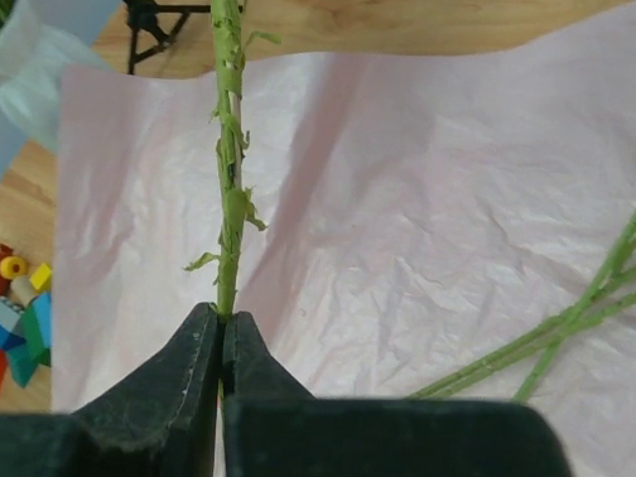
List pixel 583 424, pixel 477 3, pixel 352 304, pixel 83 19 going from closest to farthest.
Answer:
pixel 583 424 < pixel 352 304 < pixel 477 3 < pixel 83 19

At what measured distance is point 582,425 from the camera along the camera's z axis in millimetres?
304

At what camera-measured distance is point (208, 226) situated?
37.6cm

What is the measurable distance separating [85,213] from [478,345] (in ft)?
0.917

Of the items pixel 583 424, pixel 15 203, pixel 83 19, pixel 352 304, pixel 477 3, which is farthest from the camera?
pixel 83 19

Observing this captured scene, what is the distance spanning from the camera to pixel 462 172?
410 mm

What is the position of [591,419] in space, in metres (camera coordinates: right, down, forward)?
(0.143, 0.096, 0.305)

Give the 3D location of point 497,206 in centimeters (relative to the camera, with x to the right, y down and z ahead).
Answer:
(12.0, -2.2, 38.7)

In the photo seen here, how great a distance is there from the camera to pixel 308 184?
398 mm

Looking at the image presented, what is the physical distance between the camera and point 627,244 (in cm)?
32.8

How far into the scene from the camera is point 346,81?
1.283ft

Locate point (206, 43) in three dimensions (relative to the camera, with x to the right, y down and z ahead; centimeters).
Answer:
(-13.6, -23.6, 64.8)

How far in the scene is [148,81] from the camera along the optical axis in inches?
15.37

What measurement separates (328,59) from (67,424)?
355mm

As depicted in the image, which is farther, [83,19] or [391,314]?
[83,19]

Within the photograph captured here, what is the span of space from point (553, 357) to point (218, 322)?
0.260m

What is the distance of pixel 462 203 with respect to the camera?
1.301 ft

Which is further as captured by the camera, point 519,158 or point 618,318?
point 519,158

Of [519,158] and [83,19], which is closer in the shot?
[519,158]

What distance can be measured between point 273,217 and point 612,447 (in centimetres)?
23.1

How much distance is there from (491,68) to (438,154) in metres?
0.085

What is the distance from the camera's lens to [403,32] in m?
0.512

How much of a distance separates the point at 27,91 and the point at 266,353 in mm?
323
